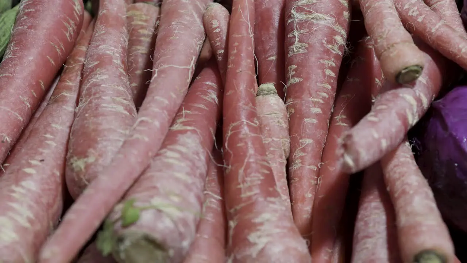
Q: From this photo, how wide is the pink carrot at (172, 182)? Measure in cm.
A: 4.0cm
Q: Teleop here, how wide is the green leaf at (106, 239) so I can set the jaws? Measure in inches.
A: 0.4in
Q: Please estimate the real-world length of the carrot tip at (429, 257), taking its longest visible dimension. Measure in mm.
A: 19mm
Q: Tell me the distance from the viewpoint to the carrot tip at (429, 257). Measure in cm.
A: 30.4cm
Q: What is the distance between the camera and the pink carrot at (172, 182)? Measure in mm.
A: 332mm
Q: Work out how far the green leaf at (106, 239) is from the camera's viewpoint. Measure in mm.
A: 306mm
